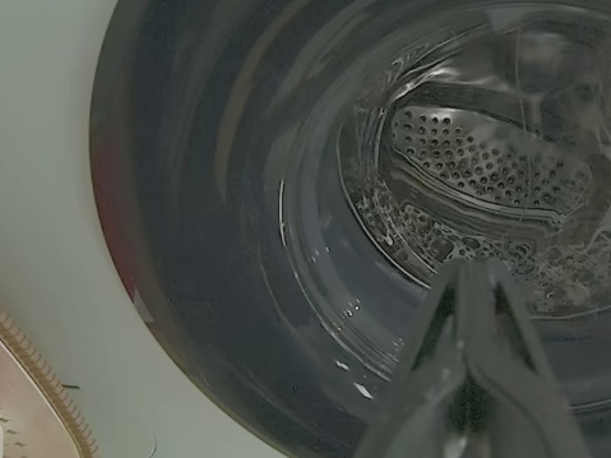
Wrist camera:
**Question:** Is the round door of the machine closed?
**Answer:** Yes, the round door is closed.

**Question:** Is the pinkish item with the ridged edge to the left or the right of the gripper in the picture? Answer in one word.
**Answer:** Left

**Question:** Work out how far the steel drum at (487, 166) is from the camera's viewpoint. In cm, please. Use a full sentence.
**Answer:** From the viewpoint of this photo, the steel drum at (487, 166) is 39.4 cm away.

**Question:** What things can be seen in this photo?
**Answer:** Washing machine, gripper, part of a pinkish item

